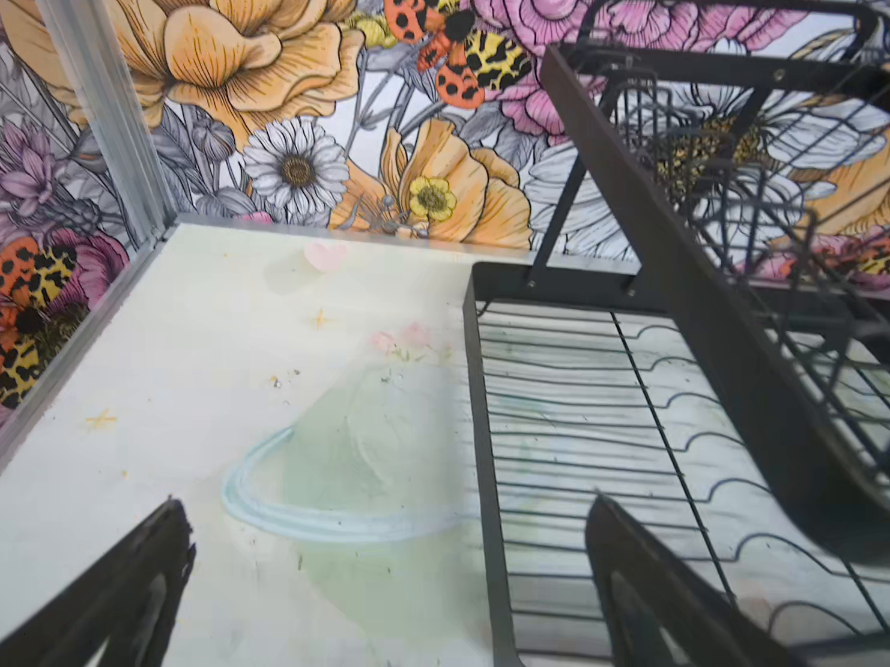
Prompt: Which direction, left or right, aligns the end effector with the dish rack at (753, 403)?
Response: For the dish rack at (753, 403), it's right.

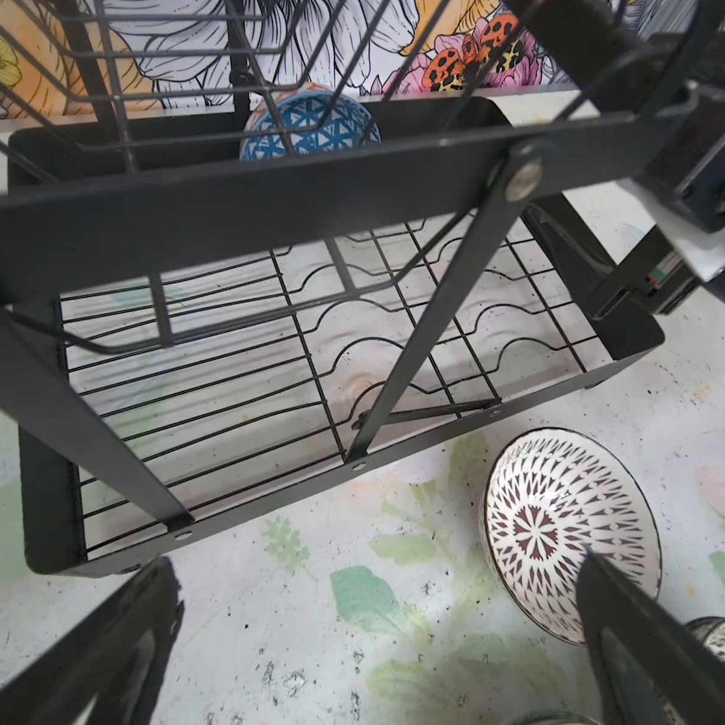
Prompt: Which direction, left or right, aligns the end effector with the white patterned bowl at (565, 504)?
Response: For the white patterned bowl at (565, 504), it's right.

